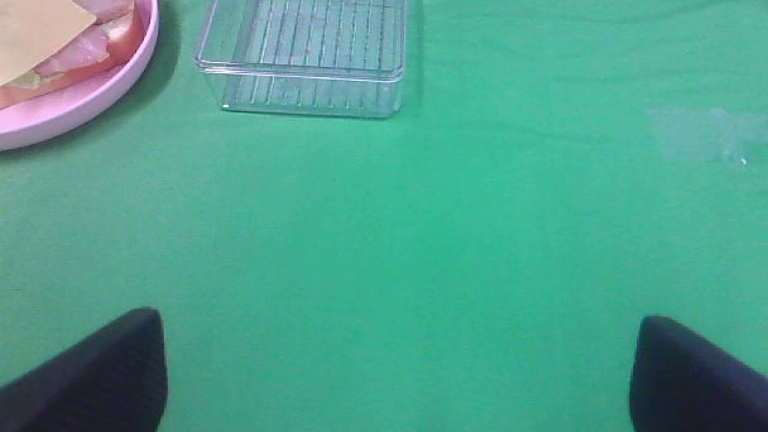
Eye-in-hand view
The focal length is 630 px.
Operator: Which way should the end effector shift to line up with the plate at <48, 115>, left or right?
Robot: left
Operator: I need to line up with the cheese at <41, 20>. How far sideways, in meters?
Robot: left 0.237 meters
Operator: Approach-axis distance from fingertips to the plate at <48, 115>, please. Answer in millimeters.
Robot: 279 millimeters
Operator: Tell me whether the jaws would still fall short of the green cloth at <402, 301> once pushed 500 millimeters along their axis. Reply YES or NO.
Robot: NO
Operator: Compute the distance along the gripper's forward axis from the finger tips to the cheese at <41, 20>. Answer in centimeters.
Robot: 34.5 centimeters
